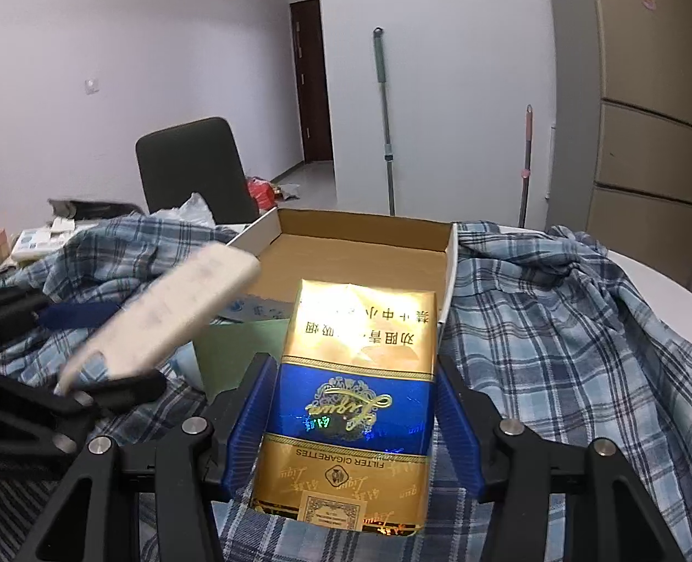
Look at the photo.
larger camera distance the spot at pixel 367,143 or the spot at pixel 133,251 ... the spot at pixel 367,143
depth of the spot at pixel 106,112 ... 54 inches
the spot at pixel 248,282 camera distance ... 7 inches
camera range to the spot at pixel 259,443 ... 4 inches
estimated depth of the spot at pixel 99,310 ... 7 inches
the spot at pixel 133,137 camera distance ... 64 inches
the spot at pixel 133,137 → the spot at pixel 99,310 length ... 81 inches
